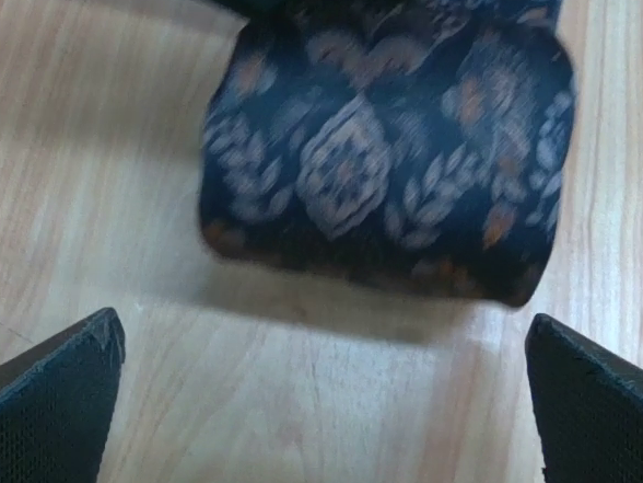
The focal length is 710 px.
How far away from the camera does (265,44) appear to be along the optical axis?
0.12m

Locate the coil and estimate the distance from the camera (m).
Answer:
[385,156], 0.117 m

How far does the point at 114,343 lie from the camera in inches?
5.63

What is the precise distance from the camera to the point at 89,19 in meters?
0.18

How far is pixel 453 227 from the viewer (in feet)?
0.39

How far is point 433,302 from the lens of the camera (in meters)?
0.17

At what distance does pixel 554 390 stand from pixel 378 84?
0.06m

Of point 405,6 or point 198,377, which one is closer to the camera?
point 405,6

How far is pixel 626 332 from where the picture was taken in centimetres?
16.9

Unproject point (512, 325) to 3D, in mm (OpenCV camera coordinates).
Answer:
(45, 20, 167)

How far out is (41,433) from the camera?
10.7cm

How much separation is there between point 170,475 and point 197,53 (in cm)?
10.0

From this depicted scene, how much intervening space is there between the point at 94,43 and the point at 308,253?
0.291 feet

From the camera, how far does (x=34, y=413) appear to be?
0.10m

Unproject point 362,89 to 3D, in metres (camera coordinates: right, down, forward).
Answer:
(0.007, -0.025, 0.118)
